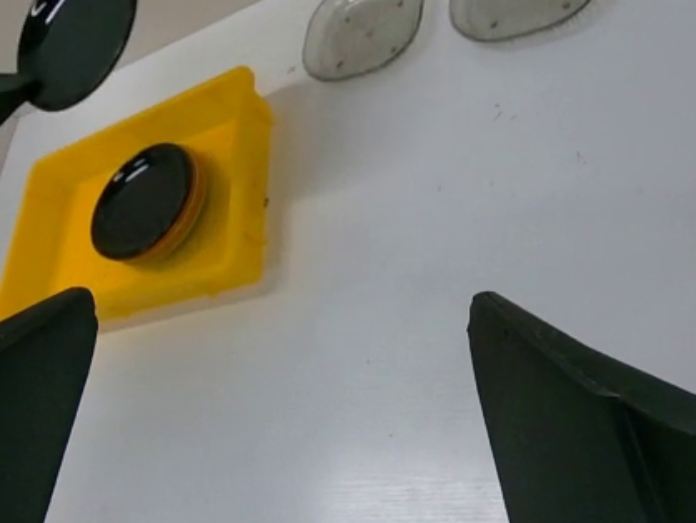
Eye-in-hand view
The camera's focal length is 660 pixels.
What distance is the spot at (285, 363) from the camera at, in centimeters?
The depth is 58.4 centimeters.
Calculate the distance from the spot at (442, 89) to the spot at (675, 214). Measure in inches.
About 9.4 inches.
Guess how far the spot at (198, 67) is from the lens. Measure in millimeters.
Depth: 833 millimeters.
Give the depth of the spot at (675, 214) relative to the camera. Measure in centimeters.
46.7 centimeters, roughly.
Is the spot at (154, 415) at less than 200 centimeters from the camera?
Yes.
